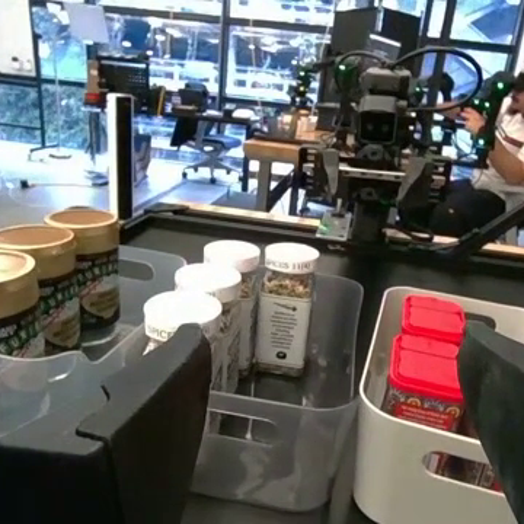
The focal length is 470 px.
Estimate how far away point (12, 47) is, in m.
3.483
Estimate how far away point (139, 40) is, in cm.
340.2
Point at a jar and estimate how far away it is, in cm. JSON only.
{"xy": [287, 293], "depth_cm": 38.6}
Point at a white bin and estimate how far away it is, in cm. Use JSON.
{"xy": [403, 495], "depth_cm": 27.1}
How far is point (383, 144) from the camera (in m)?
0.504
